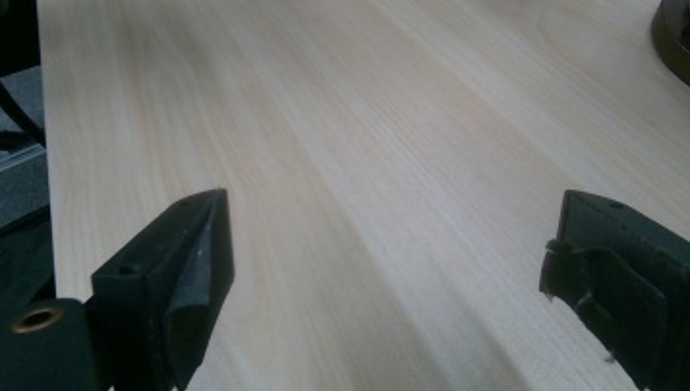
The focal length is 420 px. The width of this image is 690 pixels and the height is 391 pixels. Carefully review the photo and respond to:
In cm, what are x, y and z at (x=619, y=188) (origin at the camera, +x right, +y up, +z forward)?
(10.1, 0.3, 15.2)

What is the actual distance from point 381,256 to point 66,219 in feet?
0.440

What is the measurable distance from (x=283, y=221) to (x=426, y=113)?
8.0 cm

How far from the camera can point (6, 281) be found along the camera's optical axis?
0.847 ft

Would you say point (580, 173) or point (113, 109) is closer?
point (580, 173)

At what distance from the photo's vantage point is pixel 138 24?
0.260m

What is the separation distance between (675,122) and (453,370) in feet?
0.447

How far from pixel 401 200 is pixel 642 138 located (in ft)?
0.328

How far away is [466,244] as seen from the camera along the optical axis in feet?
0.486

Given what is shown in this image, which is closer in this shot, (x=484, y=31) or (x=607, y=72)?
(x=607, y=72)

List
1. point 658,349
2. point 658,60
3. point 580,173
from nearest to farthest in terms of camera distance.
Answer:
point 658,349 → point 580,173 → point 658,60

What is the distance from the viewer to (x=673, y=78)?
0.586 ft

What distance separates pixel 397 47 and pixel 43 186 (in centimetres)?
118.3

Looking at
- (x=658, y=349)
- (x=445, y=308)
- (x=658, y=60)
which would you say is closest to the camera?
(x=658, y=349)

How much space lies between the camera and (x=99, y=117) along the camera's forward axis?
0.214m

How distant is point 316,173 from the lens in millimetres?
175

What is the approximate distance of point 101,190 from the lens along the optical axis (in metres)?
0.185

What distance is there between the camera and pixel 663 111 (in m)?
0.170

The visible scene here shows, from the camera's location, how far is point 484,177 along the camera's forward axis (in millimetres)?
163

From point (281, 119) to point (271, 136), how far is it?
1.1cm

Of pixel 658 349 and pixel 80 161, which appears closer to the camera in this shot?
pixel 658 349

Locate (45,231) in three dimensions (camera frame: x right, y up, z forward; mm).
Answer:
(-204, -24, 289)

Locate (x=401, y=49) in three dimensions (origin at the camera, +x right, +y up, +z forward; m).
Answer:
(0.029, 0.076, 0.214)
